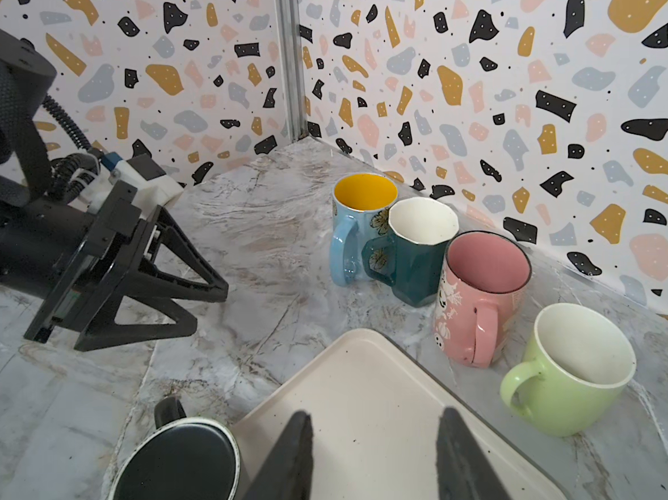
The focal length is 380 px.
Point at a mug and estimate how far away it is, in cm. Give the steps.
Location: (567, 406)
Edge pixels: (531, 423), (605, 317)
Size in the image = √((605 - 531)² + (423 - 317)²) = 129 px
Real size ≈ 11.7 cm
Depth = focal length × real size / size in the image = 380 × 11.7 / 129 = 34.5 cm
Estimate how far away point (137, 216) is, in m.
0.256
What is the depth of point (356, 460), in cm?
34.9
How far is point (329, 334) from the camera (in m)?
0.456
